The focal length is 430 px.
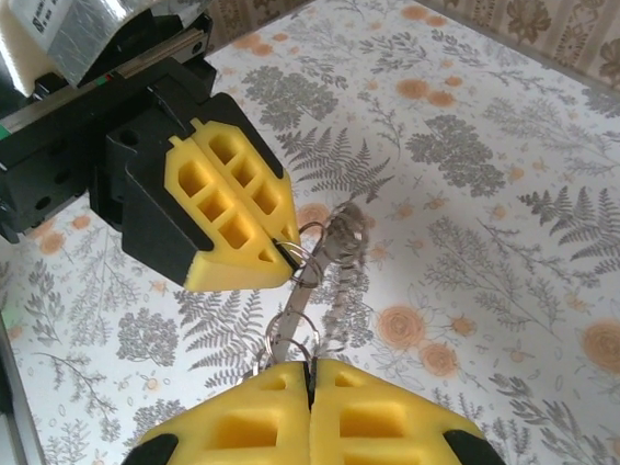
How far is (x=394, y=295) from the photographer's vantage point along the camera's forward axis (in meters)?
0.406

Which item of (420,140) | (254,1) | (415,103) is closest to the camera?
(420,140)

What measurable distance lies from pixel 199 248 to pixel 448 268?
326 millimetres

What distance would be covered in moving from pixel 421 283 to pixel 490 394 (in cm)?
10.9

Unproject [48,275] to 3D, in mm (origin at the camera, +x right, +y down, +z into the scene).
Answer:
(-286, 47, 462)

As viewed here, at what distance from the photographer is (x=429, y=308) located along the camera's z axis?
0.395 meters

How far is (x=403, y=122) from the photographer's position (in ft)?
1.733

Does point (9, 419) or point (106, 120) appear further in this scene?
point (9, 419)

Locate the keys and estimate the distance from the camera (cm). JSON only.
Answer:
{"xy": [344, 257], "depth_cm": 43.4}

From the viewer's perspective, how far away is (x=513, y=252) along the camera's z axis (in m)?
0.416

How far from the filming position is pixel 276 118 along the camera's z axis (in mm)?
556

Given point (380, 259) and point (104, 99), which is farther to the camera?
point (380, 259)

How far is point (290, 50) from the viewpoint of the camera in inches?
25.05

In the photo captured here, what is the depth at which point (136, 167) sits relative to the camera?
0.429 feet

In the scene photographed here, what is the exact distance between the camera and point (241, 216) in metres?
0.151

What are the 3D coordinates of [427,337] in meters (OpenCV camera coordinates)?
(0.104, 0.092, 0.381)

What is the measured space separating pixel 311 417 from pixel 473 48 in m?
0.639

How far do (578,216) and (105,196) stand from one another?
439mm
